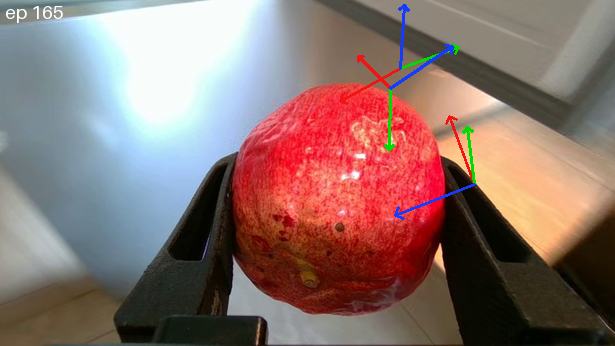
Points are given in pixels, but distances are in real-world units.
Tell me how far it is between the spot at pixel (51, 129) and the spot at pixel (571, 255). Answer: 1.349 m
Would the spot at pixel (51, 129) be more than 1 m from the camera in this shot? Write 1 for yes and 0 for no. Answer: 0
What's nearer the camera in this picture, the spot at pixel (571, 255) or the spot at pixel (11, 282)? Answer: the spot at pixel (11, 282)
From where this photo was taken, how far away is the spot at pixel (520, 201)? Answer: 1.332 m
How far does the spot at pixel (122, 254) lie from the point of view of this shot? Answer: 0.852 m
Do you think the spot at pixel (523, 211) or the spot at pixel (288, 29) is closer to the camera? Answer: the spot at pixel (288, 29)
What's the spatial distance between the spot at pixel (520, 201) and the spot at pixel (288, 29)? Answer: 1.197 m
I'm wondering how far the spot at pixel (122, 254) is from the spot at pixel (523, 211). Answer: 1.429 m
